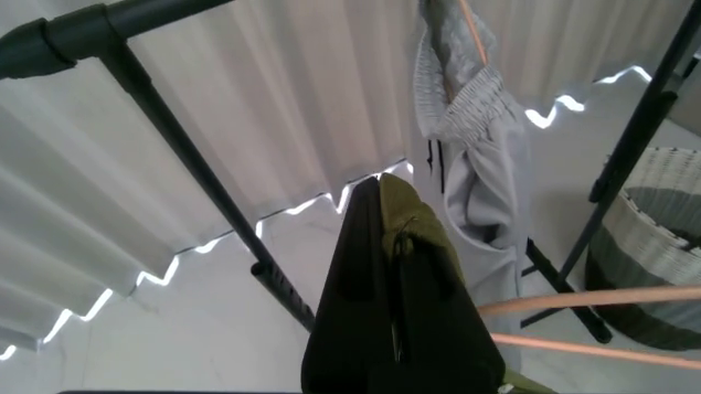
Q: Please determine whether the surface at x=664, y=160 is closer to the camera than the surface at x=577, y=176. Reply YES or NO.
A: YES.
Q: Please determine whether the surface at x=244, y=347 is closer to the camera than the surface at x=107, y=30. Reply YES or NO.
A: NO.
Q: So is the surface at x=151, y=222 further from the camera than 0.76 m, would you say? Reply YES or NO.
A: YES.
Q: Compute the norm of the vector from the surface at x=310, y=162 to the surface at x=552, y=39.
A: Around 1.06 m.
